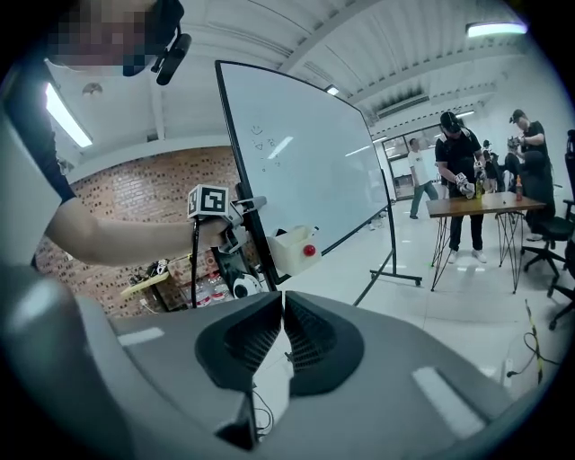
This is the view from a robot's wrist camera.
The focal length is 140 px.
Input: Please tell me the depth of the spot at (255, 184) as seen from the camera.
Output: 0.381 m
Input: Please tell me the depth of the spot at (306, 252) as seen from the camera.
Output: 0.380 m
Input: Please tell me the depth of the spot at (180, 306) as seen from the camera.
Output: 1.385 m
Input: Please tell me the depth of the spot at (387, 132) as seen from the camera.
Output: 3.554 m
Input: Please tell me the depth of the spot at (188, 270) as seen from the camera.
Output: 1.319 m
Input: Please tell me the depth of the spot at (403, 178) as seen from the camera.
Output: 3.924 m
